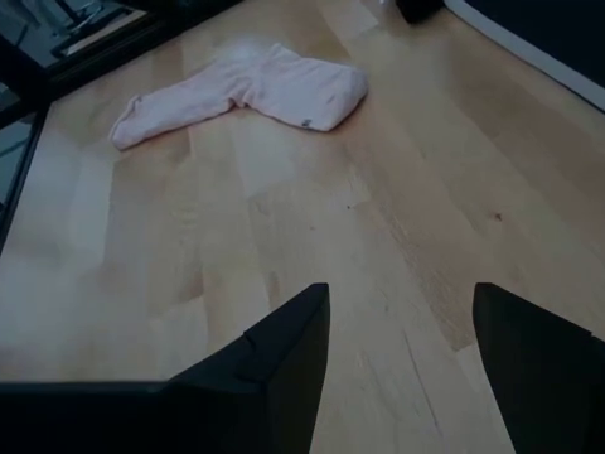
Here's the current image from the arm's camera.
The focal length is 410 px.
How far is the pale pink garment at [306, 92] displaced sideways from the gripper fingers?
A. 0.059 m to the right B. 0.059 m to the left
B
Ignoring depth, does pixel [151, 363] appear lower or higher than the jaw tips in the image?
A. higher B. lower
B
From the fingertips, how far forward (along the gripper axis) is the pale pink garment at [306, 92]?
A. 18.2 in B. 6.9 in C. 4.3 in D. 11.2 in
D
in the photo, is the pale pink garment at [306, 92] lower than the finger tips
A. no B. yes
A
